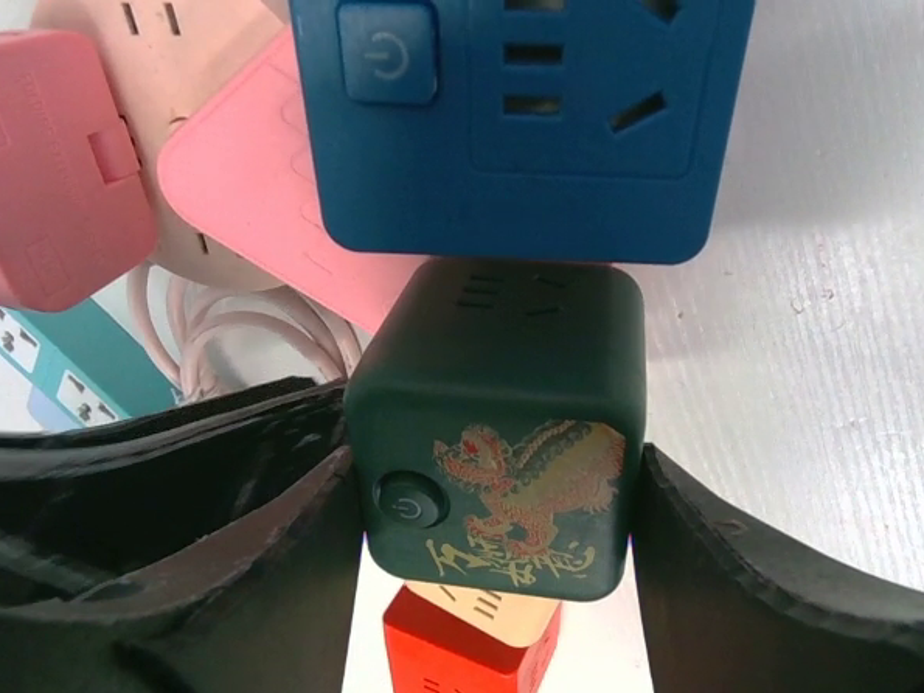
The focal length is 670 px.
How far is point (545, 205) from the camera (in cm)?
10.9
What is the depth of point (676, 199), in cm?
10.5
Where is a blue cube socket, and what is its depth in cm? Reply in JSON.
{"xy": [521, 120], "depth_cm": 10.5}
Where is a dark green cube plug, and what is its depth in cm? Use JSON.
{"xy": [497, 384], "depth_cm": 11.9}
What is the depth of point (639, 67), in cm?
9.7
